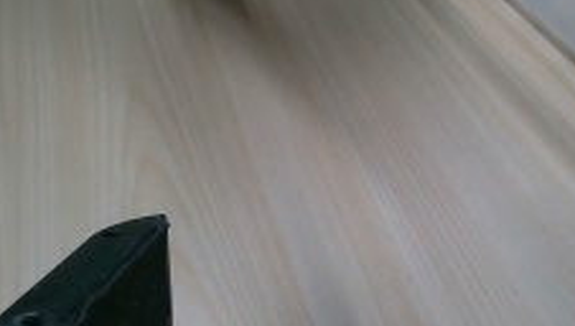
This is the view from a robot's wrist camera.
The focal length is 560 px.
real distance the surface at (306,281) to the surface at (253,194) (centimetres) ... 4
the surface at (214,205) camera depth (centimetres) ... 19
measured distance the surface at (214,205) to the surface at (456,222) (centimetres) ... 8
more distant: the surface at (253,194) or the surface at (306,281) ... surface at (253,194)
the surface at (314,306) depth estimate (centimetres) ... 16
the surface at (326,187) distance to camera (centimetres) ... 19
larger camera distance the surface at (456,222) or the surface at (250,21) ... surface at (250,21)
distance from the surface at (250,21) to the surface at (314,306) (centimetres) ... 15
